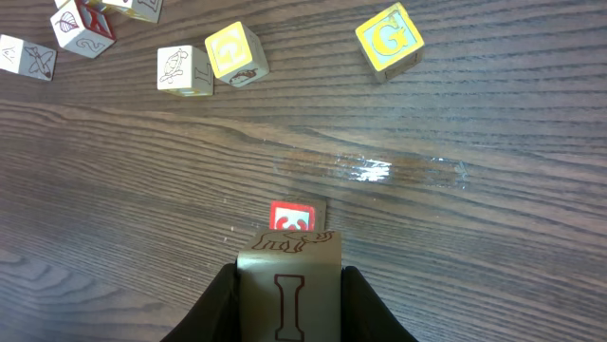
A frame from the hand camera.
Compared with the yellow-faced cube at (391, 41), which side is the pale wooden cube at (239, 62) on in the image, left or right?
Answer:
left
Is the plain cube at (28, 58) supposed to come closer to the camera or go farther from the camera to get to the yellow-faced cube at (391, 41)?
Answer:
closer
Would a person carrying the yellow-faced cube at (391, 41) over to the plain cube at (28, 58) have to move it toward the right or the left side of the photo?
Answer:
left
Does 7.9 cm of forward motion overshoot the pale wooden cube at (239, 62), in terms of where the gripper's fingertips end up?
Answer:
no
